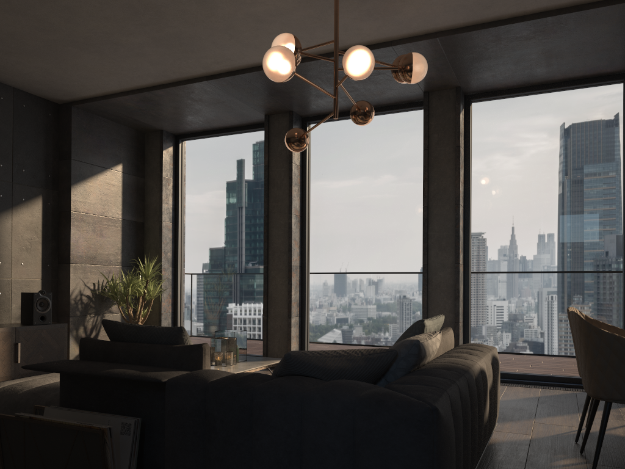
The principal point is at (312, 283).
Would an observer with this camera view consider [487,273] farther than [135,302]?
No

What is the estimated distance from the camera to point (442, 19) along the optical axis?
422 cm

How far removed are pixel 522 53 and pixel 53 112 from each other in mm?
5019

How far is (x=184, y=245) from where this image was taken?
7292mm

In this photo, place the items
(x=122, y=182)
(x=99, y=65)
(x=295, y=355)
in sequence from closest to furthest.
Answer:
(x=295, y=355) < (x=99, y=65) < (x=122, y=182)

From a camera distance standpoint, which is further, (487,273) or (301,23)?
(487,273)

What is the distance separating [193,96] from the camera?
19.2 ft

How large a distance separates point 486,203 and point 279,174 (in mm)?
2369

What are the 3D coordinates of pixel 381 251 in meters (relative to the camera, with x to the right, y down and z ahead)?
(0.79, -0.37, 6.13)

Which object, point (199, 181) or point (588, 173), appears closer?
point (588, 173)

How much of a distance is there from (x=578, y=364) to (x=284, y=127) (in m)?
4.28

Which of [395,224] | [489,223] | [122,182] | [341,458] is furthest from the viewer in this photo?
[122,182]

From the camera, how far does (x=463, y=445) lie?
7.20ft

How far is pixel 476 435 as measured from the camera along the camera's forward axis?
2.44m

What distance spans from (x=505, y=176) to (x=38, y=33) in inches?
178

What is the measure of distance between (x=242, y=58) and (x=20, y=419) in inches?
148

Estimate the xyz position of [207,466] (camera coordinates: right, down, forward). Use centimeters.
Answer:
(-41, 71, 211)

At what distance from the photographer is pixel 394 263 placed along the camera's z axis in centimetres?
607

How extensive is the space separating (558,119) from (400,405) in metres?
4.65

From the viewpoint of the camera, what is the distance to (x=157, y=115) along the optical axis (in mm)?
6499

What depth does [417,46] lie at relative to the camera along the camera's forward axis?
15.0 feet

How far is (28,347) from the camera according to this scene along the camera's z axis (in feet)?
17.4

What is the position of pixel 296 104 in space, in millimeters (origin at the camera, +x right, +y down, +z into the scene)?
(-182, -2018, 6073)
